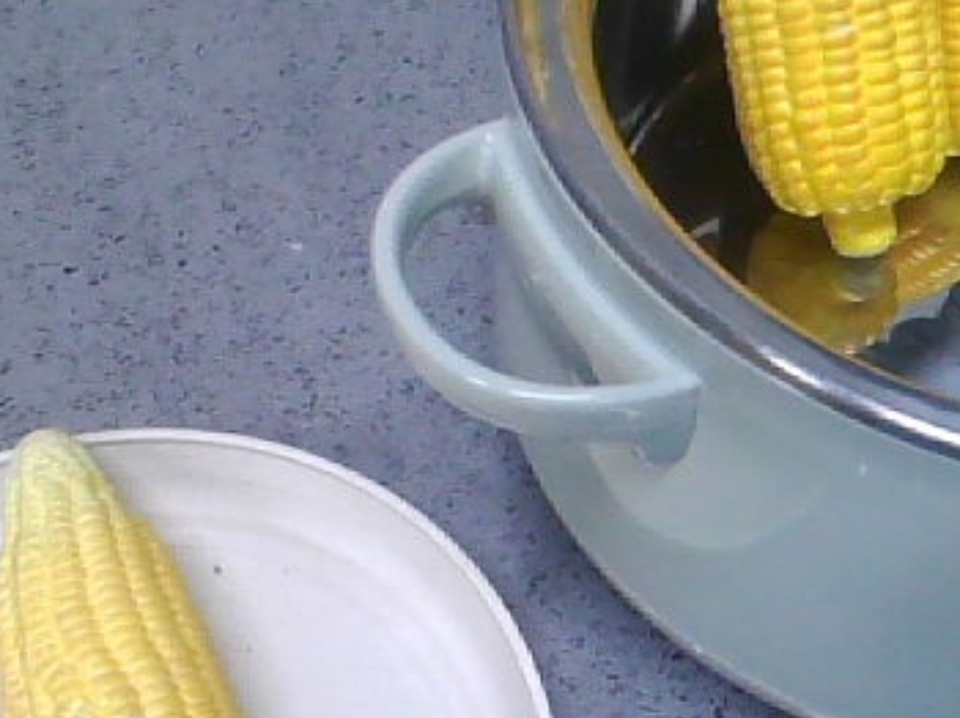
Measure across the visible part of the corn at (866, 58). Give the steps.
Actual size ≈ 4.7 cm
Edges: (733, 77), (942, 48)
Size in the image = sqrt((942 - 733)^2 + (77 - 48)^2) = 211 px
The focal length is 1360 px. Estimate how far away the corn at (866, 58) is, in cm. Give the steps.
Distance = focal length * actual size / size in the image = 1360 * 4.7 / 211 = 30.3 cm
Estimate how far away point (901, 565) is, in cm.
24.0
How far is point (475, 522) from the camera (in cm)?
35.6
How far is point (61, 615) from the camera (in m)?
0.28
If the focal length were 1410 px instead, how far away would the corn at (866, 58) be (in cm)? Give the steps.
Distance = focal length * actual size / size in the image = 1410 * 4.7 / 211 = 31.4 cm
